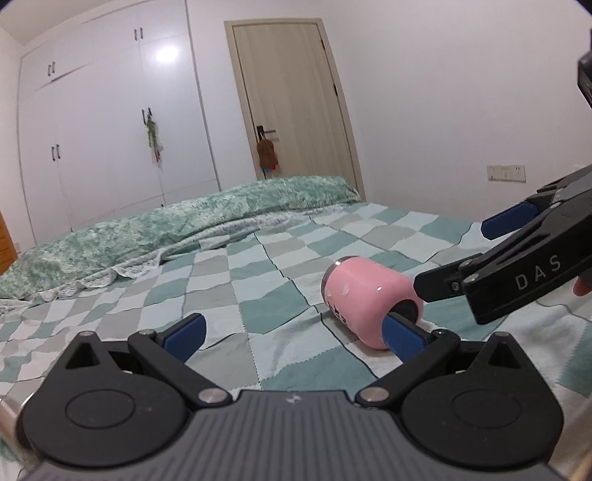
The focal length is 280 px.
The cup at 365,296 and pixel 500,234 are 5.7 inches apart.
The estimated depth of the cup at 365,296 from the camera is 10.5 inches.
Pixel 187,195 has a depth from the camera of 79.2 inches.
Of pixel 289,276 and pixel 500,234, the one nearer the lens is pixel 500,234.
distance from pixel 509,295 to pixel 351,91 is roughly 100.1 inches
